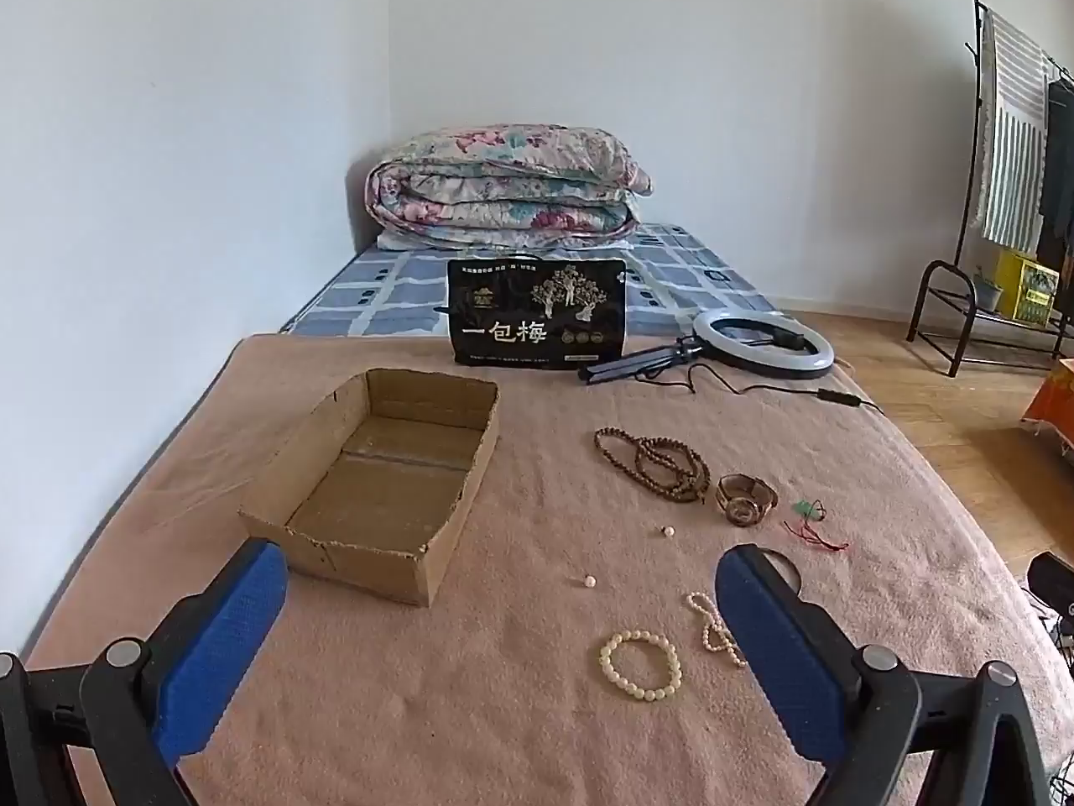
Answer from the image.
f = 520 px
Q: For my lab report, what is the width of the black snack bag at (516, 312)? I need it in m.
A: 0.147 meters
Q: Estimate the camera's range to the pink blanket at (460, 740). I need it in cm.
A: 28.4 centimeters
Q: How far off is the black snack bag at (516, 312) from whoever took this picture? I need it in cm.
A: 68.0 centimeters
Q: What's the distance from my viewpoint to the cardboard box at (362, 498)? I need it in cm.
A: 47.5 centimeters
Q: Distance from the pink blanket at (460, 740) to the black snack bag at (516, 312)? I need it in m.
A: 0.522 meters
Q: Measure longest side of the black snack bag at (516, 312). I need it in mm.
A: 235 millimeters
